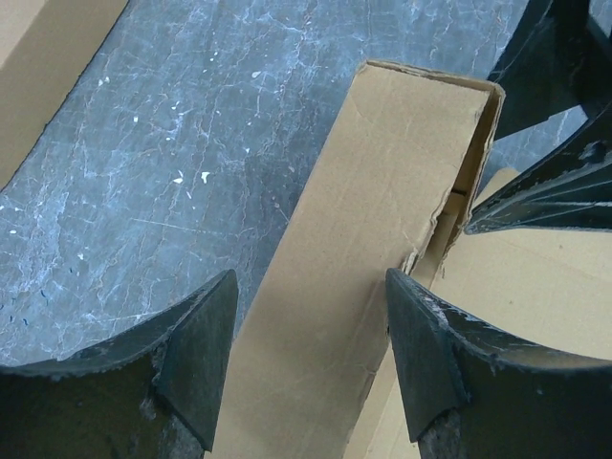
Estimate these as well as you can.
Is point (513, 354) nearer than 4 cm to the camera or not? Answer yes or no. No.
Is point (493, 169) nearer than 80 cm to the camera or not? Answer yes or no. Yes.
Is point (273, 326) nearer than 30 cm to the camera or not? Answer yes or no. Yes.
Is point (29, 167) nearer than 17 cm to the camera or not? Answer yes or no. No.
Is point (249, 174) nearer than 14 cm to the camera or not? Answer yes or no. No.
Is point (455, 348) nearer than 3 cm to the camera or not? Answer yes or no. No.
Point (117, 321) is how far from the camera in cm? No need to be exact. 33
